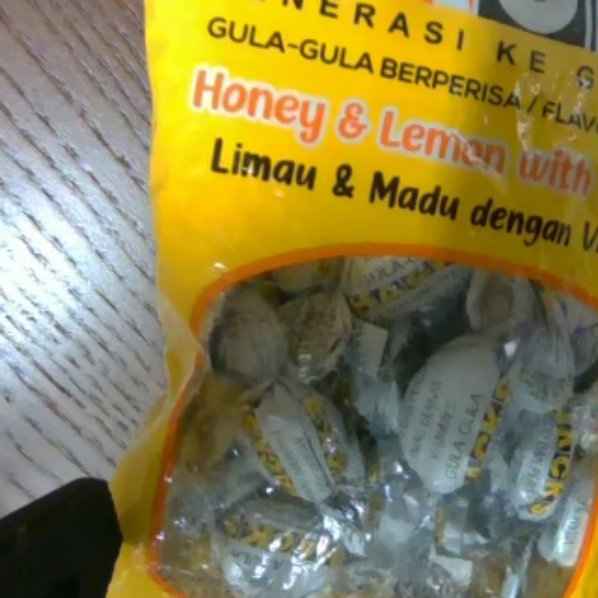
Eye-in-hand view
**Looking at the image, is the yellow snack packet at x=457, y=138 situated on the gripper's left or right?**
right

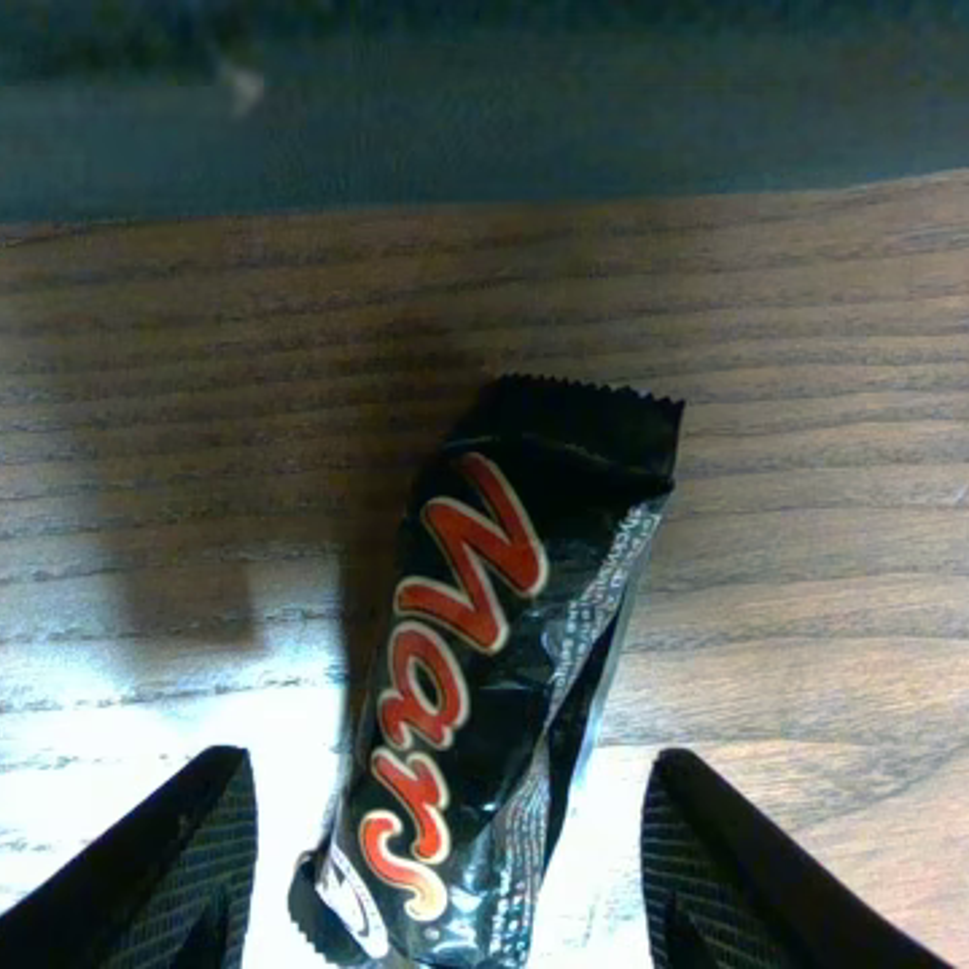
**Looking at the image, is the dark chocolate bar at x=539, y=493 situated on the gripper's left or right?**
right

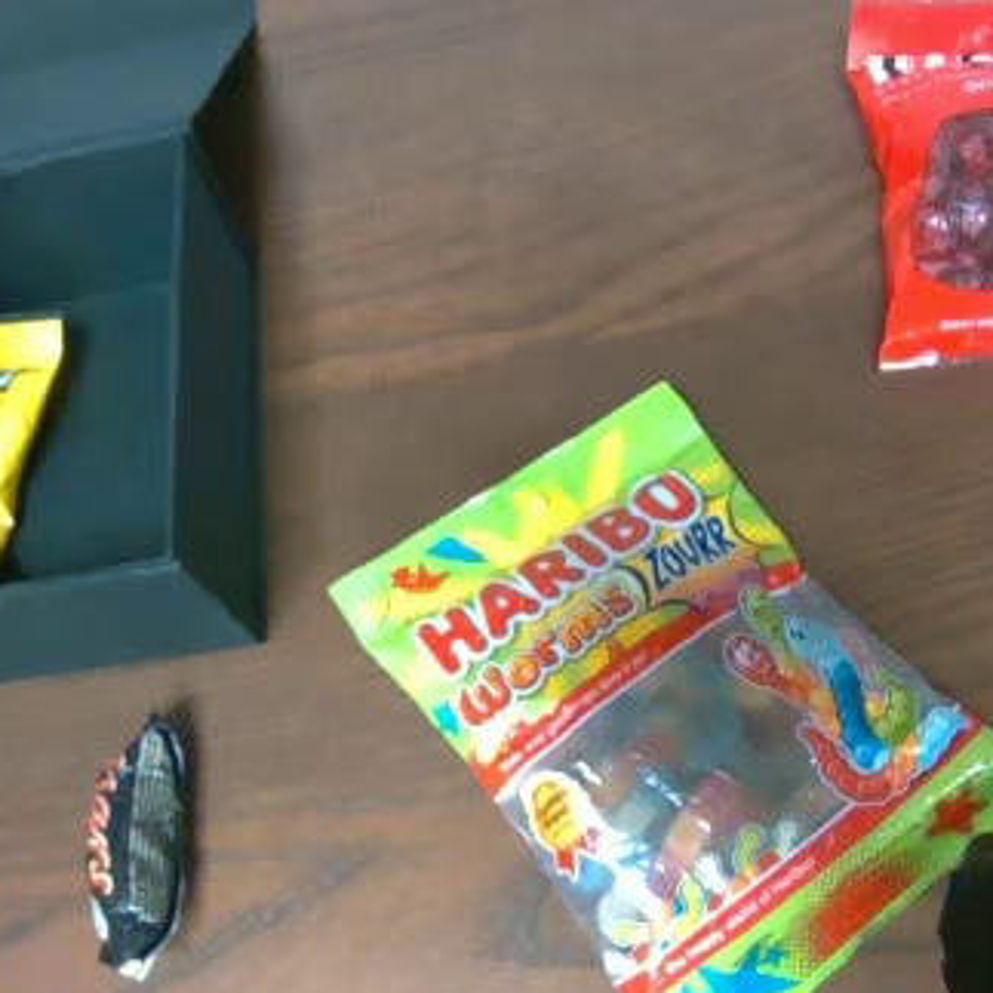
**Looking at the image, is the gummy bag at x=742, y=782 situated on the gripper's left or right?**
right

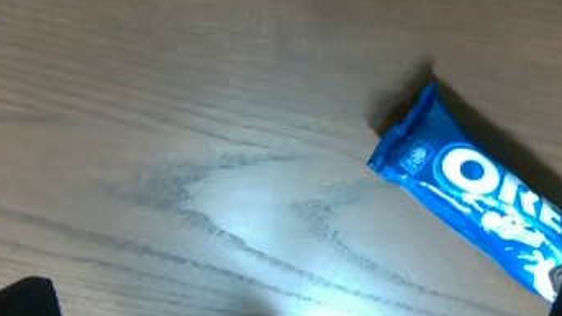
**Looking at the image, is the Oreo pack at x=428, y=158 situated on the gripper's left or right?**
right

